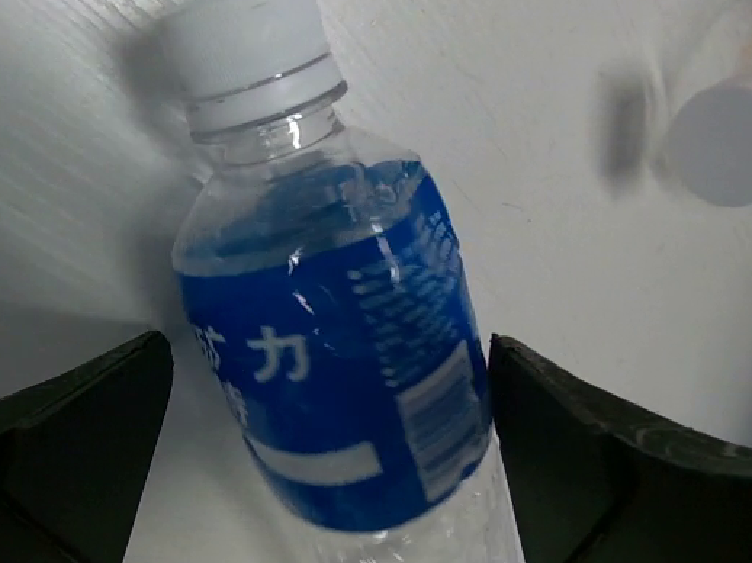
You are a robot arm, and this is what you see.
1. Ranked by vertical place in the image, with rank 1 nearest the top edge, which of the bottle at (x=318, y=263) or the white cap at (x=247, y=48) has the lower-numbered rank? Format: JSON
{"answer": "the white cap"}
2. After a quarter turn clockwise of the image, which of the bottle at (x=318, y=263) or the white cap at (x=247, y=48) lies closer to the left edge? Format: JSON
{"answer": "the bottle"}
